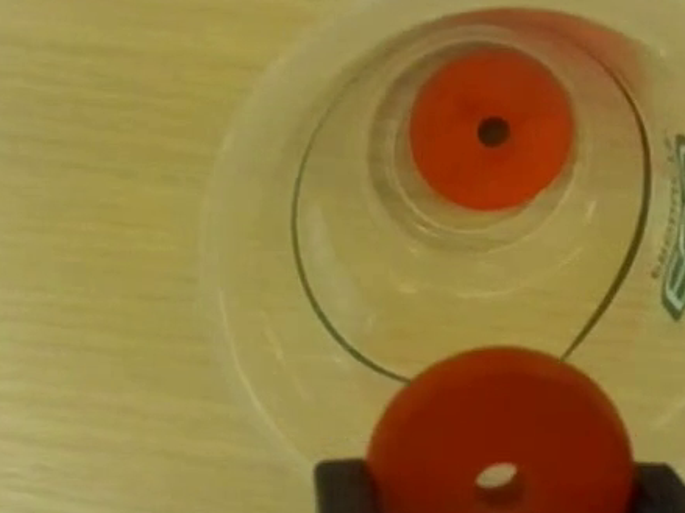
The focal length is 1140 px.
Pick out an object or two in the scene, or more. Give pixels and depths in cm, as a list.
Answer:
- orange circle (498, 415): 16.3 cm

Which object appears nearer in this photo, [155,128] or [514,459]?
[514,459]

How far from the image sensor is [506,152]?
266 mm

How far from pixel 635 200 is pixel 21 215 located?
0.494ft

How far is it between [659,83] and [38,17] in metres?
0.145

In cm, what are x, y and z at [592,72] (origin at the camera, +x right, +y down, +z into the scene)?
(5.6, -4.1, 26.8)

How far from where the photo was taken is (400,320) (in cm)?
28.6

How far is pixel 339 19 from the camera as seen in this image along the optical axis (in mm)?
272

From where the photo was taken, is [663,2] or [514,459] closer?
[514,459]

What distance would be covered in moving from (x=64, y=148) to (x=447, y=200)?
9.4 cm

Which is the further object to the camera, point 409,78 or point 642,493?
point 409,78

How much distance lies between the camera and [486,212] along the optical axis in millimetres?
275

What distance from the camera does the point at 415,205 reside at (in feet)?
0.904

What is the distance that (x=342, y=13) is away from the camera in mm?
272

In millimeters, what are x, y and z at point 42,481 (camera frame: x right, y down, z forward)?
(-83, 62, 310)

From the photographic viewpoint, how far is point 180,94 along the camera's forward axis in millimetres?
279

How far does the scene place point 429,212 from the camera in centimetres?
27.6

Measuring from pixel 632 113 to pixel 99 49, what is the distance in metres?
0.126
